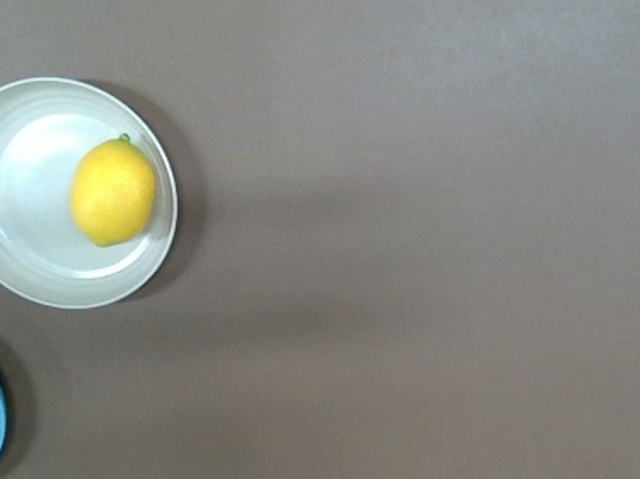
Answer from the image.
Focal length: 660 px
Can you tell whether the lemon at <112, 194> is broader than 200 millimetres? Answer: no
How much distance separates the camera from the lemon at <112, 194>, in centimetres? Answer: 51.3
